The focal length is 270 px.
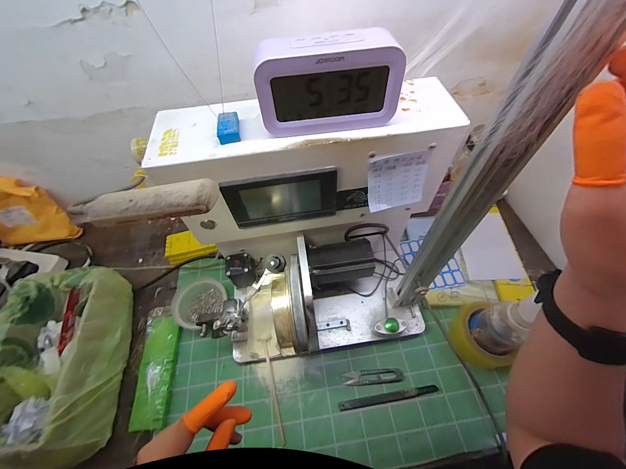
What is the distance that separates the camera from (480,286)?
0.528 metres

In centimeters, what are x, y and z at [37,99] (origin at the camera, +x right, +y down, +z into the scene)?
(-47.4, -23.2, 46.0)

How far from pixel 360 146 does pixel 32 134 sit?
65.6cm

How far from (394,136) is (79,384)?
1.885 ft

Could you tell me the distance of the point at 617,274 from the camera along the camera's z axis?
0.164m

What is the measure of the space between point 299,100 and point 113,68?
39.2 cm

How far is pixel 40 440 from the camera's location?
36.4cm

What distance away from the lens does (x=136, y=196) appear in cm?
18.0

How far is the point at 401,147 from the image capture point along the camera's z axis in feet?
0.983

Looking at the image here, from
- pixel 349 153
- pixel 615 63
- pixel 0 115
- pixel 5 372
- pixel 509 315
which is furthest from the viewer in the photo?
pixel 0 115

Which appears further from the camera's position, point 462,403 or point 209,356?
point 209,356

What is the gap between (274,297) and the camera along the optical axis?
13.78 inches

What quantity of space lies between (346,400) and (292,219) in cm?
31.8

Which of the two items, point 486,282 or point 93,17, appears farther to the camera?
point 486,282

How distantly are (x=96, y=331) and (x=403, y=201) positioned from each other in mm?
545

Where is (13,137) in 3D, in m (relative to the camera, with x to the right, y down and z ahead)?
(-0.580, -0.187, 0.517)

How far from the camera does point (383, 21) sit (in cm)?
43.0

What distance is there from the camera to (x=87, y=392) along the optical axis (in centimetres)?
41.7

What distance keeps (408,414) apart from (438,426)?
0.153 feet

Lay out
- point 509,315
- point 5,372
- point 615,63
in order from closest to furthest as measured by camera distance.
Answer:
1. point 615,63
2. point 509,315
3. point 5,372

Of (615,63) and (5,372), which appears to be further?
(5,372)

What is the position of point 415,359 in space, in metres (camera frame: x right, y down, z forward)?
(0.182, 0.221, 0.474)

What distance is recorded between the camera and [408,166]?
32.5 cm
